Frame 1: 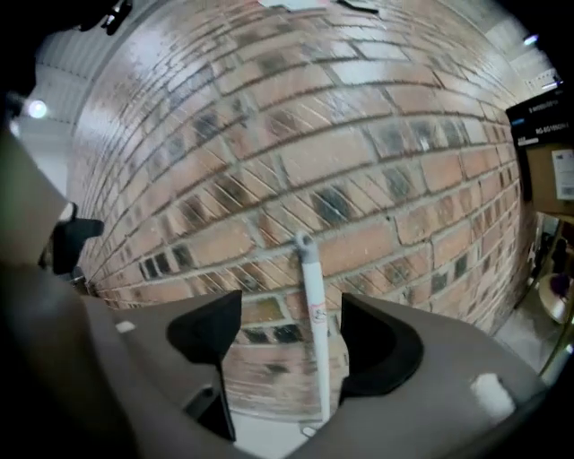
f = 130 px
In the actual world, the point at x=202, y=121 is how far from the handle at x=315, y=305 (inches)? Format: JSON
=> {"estimate_in": 12.2}
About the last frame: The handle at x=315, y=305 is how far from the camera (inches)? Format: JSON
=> {"estimate_in": 6.0}
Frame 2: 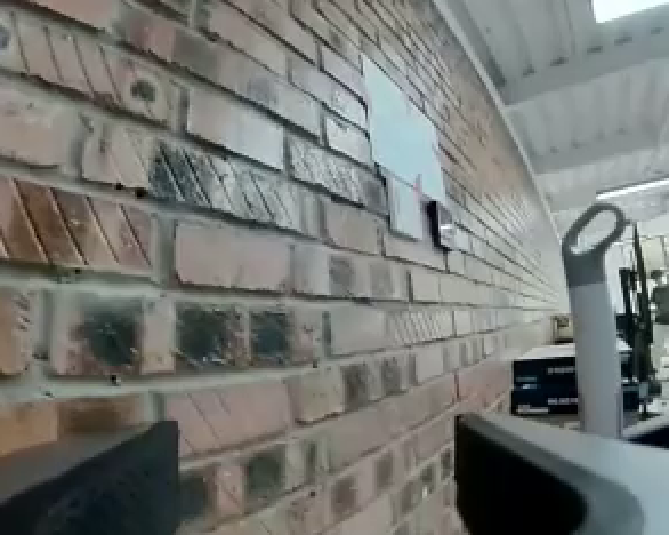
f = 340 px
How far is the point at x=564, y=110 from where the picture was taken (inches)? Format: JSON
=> {"estimate_in": 95.4}
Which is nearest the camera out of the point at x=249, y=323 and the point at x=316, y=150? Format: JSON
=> {"estimate": "point at x=249, y=323"}
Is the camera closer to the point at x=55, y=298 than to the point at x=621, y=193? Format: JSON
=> {"estimate": true}
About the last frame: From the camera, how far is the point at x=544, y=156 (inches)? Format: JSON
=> {"estimate_in": 124.0}
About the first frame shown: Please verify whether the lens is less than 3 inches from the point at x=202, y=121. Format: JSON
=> {"estimate": false}
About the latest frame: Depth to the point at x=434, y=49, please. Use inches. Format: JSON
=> {"estimate_in": 36.5}
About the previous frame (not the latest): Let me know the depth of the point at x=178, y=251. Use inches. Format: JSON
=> {"estimate_in": 7.9}
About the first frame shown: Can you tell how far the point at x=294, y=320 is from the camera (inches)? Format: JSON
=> {"estimate_in": 7.5}
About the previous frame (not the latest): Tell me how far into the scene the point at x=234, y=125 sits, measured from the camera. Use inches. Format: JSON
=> {"estimate_in": 6.1}
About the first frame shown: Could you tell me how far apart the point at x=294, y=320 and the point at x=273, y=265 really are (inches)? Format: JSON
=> {"estimate_in": 4.0}
